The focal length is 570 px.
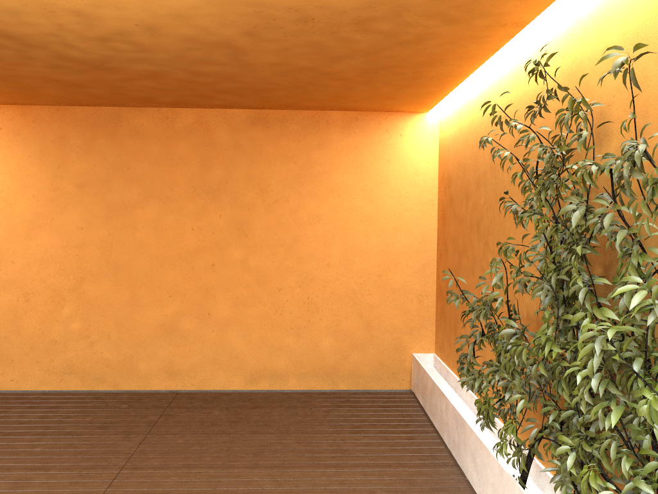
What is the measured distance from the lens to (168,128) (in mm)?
5993

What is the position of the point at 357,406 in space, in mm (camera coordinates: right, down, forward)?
(282, 1569, 5622)

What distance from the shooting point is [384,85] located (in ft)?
16.0

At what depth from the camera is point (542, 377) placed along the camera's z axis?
286 cm

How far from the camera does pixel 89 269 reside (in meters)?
6.03

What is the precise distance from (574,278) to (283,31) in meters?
2.38

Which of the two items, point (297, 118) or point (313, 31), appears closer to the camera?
point (313, 31)

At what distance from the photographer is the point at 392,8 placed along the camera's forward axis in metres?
3.12

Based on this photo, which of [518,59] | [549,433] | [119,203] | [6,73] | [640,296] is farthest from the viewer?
[119,203]

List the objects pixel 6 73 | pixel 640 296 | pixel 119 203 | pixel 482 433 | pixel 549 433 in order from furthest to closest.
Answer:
pixel 119 203 > pixel 6 73 > pixel 482 433 > pixel 549 433 > pixel 640 296

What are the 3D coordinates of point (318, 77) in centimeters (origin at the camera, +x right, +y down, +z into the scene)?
(-9, -138, 464)

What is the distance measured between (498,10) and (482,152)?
5.26 ft

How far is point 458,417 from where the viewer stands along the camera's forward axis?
14.2 feet

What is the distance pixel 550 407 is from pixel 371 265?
12.2 feet

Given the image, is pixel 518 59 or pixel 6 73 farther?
pixel 6 73

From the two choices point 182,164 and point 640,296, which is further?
point 182,164

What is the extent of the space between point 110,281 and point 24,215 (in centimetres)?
112

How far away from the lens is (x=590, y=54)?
2.86 metres

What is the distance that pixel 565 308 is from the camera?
92.9 inches

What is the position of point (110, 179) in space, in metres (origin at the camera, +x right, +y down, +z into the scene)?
(-2.30, -0.71, 6.00)

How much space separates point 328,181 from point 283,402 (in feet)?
7.66

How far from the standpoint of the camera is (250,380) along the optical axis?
20.2 feet

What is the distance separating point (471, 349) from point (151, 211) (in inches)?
155
